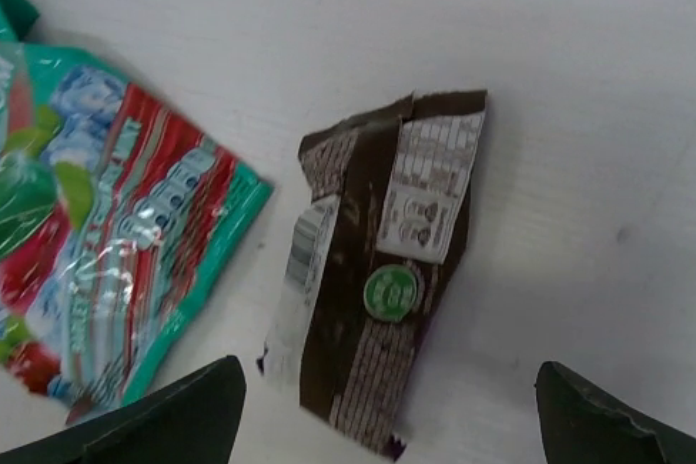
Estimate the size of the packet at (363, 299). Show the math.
Real size ≈ 10.3 cm
Opposite edges: (339, 429), (400, 100)
Size in the image = sqrt((400 - 339)^2 + (429 - 100)^2) = 335 px
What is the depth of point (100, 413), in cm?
21.9
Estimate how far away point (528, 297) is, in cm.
17.4
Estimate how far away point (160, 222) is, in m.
0.19
